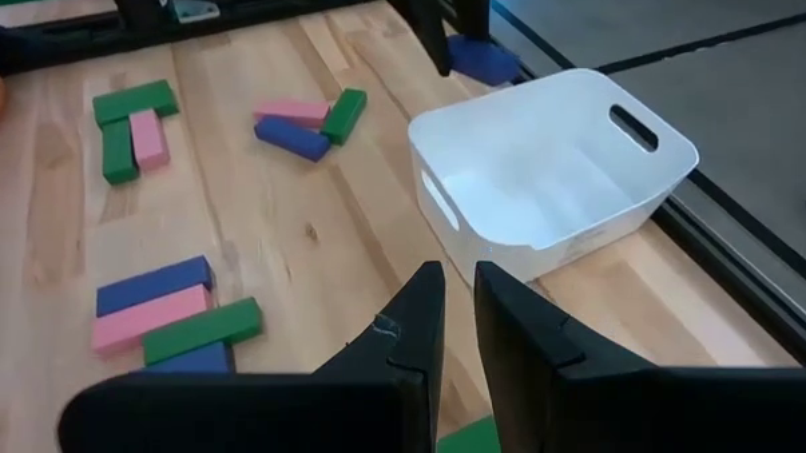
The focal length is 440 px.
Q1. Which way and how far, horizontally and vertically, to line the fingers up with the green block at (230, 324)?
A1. 5.7 inches left, 4.9 inches down

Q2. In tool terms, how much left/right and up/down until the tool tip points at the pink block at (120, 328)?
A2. 8.7 inches left, 4.9 inches down

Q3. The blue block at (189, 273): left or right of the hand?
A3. left

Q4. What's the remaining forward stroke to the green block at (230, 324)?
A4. 6.1 inches

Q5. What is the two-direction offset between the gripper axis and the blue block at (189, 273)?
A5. 7.4 inches left, 4.1 inches down

